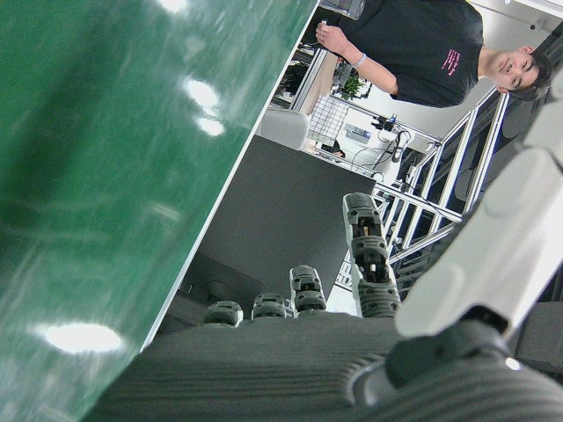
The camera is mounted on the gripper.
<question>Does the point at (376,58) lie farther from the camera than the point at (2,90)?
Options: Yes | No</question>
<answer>Yes</answer>
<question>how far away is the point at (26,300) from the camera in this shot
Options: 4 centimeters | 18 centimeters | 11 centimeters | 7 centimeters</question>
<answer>11 centimeters</answer>
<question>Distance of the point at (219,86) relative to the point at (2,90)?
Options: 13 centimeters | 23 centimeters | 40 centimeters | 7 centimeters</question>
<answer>13 centimeters</answer>
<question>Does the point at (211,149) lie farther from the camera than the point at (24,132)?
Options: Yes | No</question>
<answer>Yes</answer>
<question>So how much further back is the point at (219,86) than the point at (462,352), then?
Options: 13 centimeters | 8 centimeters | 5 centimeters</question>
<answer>13 centimeters</answer>
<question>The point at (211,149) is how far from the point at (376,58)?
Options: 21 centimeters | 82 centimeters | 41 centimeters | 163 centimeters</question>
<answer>163 centimeters</answer>
